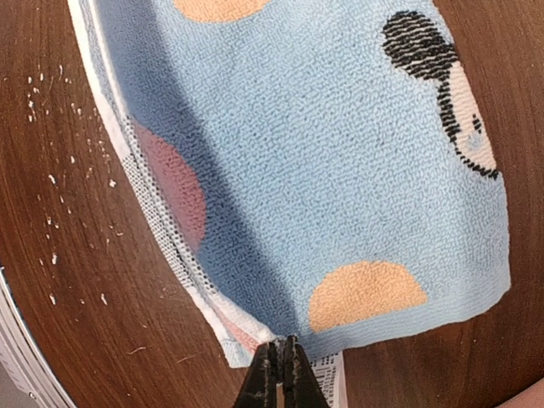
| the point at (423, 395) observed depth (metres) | 0.11 |
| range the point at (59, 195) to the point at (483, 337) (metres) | 0.22 |
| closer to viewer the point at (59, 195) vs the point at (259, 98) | point at (259, 98) |
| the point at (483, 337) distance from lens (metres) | 0.10 |
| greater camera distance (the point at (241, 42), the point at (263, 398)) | point at (241, 42) |
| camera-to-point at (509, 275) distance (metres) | 0.09 |
